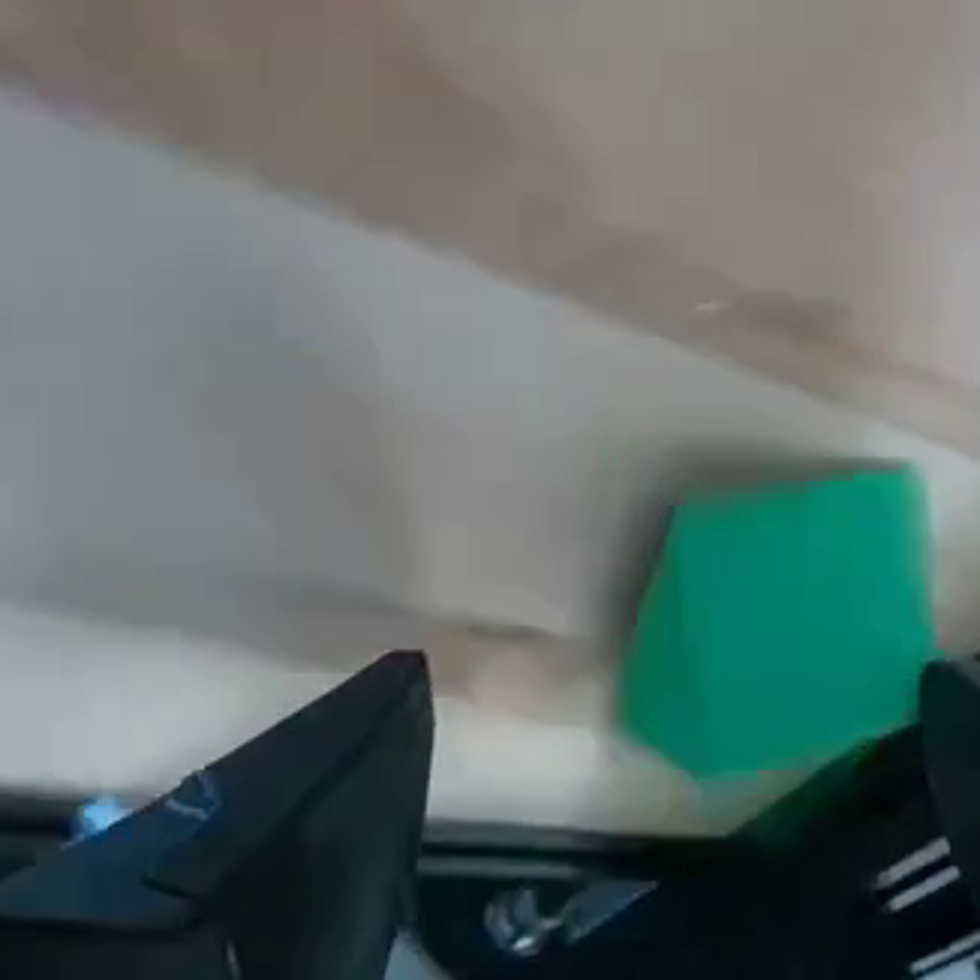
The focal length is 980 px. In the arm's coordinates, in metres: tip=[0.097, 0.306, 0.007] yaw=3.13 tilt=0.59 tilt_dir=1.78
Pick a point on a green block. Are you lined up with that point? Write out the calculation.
Green block: at (783, 632)
Going straight down, the gripper lands at: (695, 649)
Gap right in the image ≈ 0.011 m
Gap up in the image ≈ 0.001 m
Image right, in the arm's axes = (cos(yaw), sin(yaw)) = (cos(3.13), sin(3.13)) = (-1.000, 0.012)
Image up, in the arm's axes = (-sin(yaw), cos(yaw)) = (-0.012, -1.000)
Move = gap right × image right + gap up × image up = 0.011 × (-1.000, 0.012) + 0.001 × (-0.012, -1.000) = (-0.011, -0.001) m
New position = tip + move = (0.097, 0.306) + (-0.011, -0.001) = (0.086, 0.305) m
Length of the move = √((-0.011)² + (-0.001)²) = 0.011 m
Lined up (within 0.02 m)? 0.011 < 0.02, so yes
